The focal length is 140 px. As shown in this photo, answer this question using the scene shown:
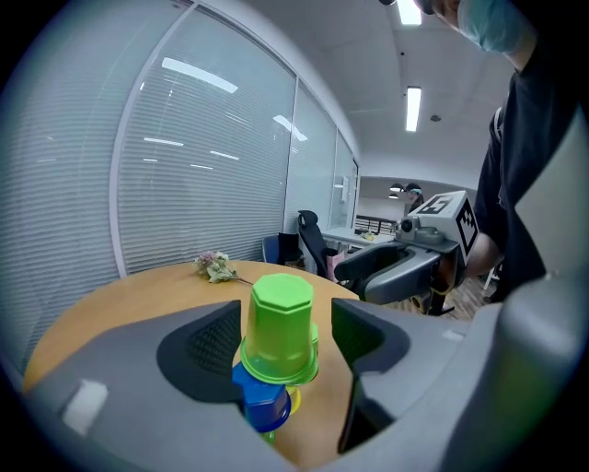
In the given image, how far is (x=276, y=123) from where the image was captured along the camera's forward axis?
90.7 cm

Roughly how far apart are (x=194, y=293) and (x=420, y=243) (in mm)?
577

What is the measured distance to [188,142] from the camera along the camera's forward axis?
50.7 cm

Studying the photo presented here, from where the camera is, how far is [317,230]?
4.695 feet

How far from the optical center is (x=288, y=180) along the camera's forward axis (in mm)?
1146

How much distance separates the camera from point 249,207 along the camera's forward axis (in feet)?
2.94

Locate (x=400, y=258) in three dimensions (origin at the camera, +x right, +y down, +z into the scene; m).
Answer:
(0.146, 0.033, 0.158)

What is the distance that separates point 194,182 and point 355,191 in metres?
3.86

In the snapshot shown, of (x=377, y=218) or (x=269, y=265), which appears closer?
(x=269, y=265)

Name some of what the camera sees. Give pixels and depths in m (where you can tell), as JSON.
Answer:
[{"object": "blue cup", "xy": [266, 398]}, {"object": "top green cup", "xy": [279, 327], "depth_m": 0.069}]

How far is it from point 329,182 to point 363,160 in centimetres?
263.5

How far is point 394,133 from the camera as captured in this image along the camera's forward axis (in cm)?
282.3

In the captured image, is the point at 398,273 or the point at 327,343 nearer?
the point at 398,273

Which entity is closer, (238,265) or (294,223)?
(238,265)

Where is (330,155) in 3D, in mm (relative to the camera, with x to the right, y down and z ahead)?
(546, -1130, 1789)

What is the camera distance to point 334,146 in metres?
1.86

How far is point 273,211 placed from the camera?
108.5 cm

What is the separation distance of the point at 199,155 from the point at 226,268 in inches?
22.83
